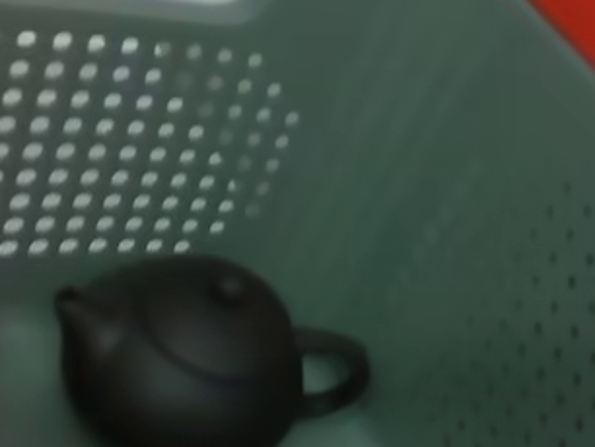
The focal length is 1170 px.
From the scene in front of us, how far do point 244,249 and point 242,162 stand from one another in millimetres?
40

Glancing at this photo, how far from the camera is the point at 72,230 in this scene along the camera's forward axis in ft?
1.273

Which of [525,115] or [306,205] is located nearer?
[525,115]

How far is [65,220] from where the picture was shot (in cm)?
38.3

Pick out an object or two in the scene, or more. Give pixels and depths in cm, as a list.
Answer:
- dark teapot (197, 362): 36.2 cm

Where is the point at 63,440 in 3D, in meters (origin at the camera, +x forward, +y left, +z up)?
(0.380, 0.075, -0.069)

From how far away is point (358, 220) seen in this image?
1.336 ft

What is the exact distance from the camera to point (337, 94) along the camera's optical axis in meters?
0.381

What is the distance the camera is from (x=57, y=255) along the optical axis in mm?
393

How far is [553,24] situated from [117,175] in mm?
143

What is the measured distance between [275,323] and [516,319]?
78mm

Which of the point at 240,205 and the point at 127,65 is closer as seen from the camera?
the point at 127,65

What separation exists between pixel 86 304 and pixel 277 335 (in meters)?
0.061

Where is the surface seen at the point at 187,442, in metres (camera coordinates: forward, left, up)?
(0.359, 0.033, -0.067)

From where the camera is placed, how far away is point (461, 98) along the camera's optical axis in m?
0.368

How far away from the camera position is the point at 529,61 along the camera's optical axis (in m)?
0.348

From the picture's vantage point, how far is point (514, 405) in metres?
0.366

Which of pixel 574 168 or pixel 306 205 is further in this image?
pixel 306 205
